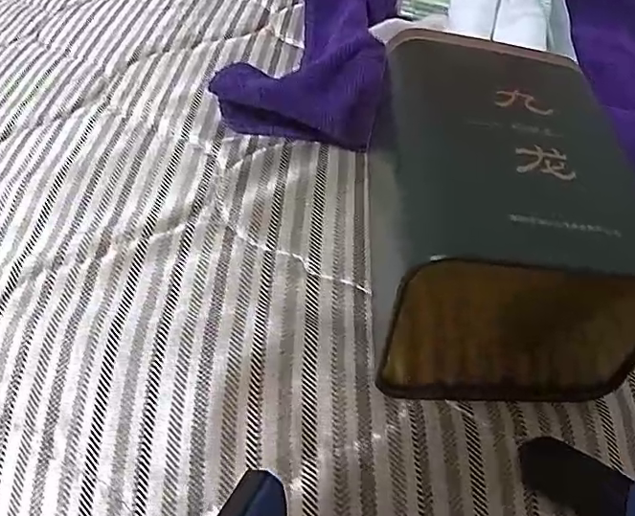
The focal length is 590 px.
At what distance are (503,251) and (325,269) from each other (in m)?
0.086

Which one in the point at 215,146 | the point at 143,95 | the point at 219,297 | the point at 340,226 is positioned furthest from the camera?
the point at 143,95

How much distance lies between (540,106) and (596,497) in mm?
123

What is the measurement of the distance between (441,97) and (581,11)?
0.930 ft

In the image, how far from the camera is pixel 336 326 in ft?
0.620

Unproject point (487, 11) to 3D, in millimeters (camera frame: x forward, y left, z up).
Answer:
(235, -69, 110)

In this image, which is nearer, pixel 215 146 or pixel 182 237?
pixel 182 237

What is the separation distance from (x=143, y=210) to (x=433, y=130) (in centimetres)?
11.8

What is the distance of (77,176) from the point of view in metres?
0.232

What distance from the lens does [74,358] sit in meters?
0.175

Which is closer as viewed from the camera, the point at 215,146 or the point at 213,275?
the point at 213,275

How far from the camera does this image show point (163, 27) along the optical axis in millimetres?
323

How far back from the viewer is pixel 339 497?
150 millimetres

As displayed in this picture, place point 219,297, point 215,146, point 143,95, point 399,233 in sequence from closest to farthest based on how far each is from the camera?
point 399,233, point 219,297, point 215,146, point 143,95

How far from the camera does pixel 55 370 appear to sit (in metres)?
0.171

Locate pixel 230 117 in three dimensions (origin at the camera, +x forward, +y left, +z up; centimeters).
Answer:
(25.3, 4.0, 6.2)

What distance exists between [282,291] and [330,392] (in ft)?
0.138

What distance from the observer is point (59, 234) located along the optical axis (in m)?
0.212

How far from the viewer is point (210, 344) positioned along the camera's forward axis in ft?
0.594

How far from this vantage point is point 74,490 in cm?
14.7

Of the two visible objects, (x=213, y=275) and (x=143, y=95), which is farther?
(x=143, y=95)

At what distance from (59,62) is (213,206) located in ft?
0.522

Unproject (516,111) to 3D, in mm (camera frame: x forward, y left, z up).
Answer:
(170, -59, 46)
